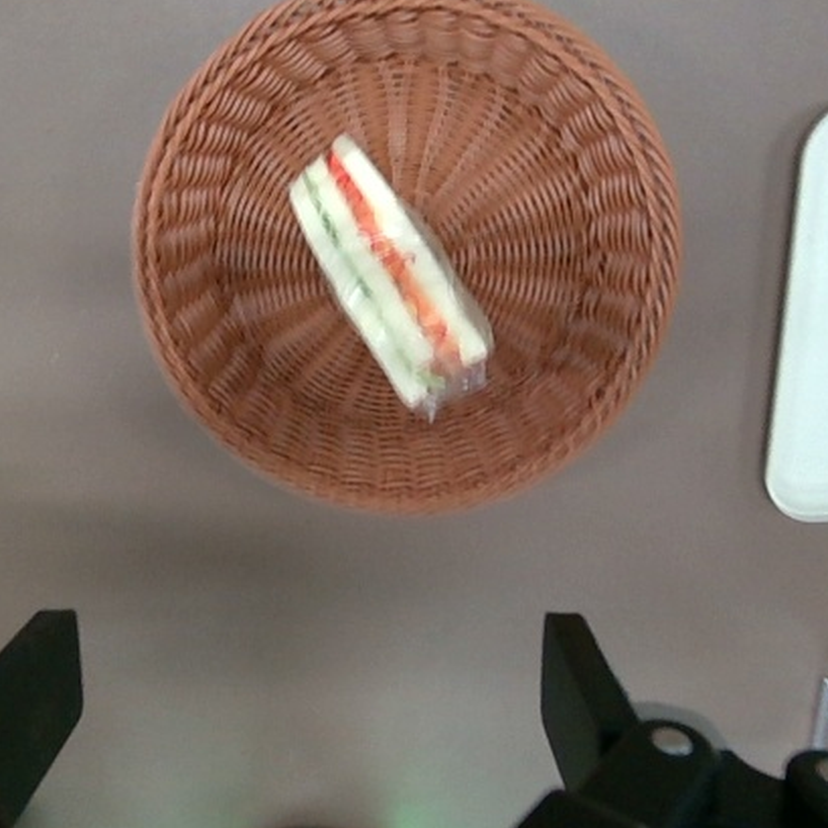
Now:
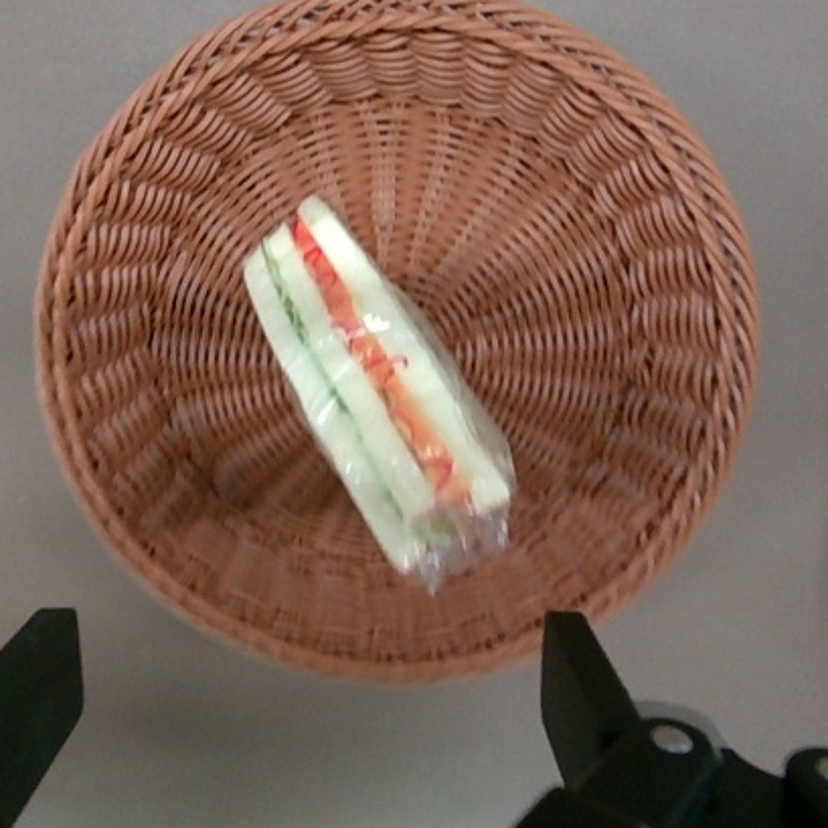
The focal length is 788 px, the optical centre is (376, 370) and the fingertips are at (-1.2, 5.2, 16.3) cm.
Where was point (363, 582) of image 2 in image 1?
[378, 439]
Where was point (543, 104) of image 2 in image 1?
[520, 64]
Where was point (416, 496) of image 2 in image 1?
[420, 352]
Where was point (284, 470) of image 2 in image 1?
[315, 353]
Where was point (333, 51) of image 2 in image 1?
[360, 23]
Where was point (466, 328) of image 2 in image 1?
[460, 239]
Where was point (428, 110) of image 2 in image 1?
[432, 67]
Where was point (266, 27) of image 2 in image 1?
[311, 5]
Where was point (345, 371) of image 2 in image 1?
[368, 266]
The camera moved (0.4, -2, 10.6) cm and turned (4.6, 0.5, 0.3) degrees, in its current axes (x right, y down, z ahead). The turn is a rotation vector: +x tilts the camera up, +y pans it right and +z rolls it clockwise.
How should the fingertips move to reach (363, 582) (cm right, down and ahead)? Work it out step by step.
In image 1: (378, 439)
Lens distortion: small
Corrected for the turn = (378, 439) rotated by (-4.6, -0.5, -0.3) degrees = (372, 503)
Disparity in y = 503 − 582 = -79 px
Pixels from centre = 503 − 370 = 133 px
Depth = (focal length × move down − pixels from centre × move ahead) / disparity = (788 × (-2) − 133 × 10.6) / (-79) = (-1576 − 1409.8) / (-79) = -2985.8 / (-79) = 37.8 cm
Right of the camera = (x − centre x) × depth / focal length = (363 − 376) × 37.8 / 788 = -0.6 cm
Down from the camera = (y − centre y) × depth / focal length = (582 − 370) × 37.8 / 788 = 10.2 cm
Offset = (right, down, depth) − fingertips = (-0.6, 10.2, 37.8) − (-1.2, 5.2, 16.3) = (0.6, 5.0, 21.5) cm
Between the fingers? no
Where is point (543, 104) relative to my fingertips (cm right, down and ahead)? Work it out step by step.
In image 1: (520, 64)
Lens distortion: small
Corrected for the turn = (520, 64) rotated by (-4.6, -0.5, -0.3) degrees = (508, 134)
Disparity in x = 508 − 543 = -35 px
Pixels from centre = 508 − 376 = 132 px
Depth = (focal length × move right − pixels from centre × move ahead) / disparity = (788 × 0.4 − 132 × 10.6) / (-35) = (315.2 − 1399.2) / (-35) = -1084 / (-35) = 31.0 cm
Right of the camera = (x − centre x) × depth / focal length = (543 − 376) × 31.0 / 788 = 6.6 cm
Down from the camera = (y − centre y) × depth / focal length = (104 − 370) × 31.0 / 788 = -10.5 cm
Offset = (right, down, depth) − fingertips = (6.6, -10.5, 31.0) − (-1.2, 5.2, 16.3) = (7.8, -15.7, 14.7) cm
Between the fingers? no
